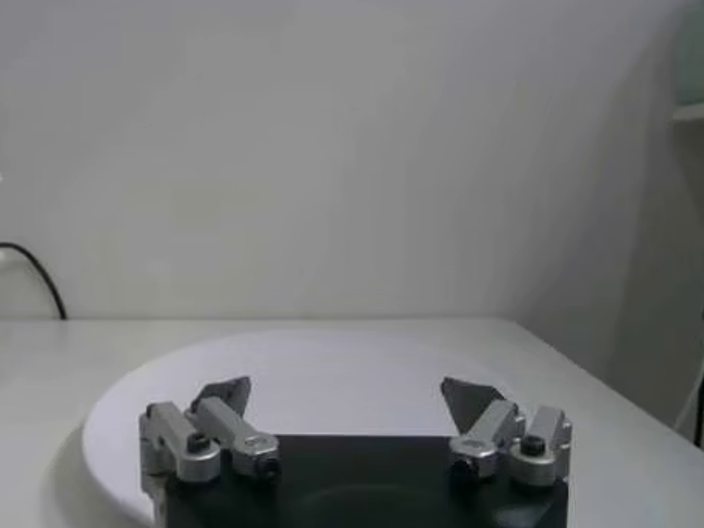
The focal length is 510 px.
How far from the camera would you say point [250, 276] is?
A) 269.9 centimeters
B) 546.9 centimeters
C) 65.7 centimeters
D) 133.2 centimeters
C
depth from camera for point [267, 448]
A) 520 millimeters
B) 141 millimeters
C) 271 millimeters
B
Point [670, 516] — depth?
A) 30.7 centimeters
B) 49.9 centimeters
A
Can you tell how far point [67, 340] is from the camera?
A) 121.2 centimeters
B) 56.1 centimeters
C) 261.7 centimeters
B
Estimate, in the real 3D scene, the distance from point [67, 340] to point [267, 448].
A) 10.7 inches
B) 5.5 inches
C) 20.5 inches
C
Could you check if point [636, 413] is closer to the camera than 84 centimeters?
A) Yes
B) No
A
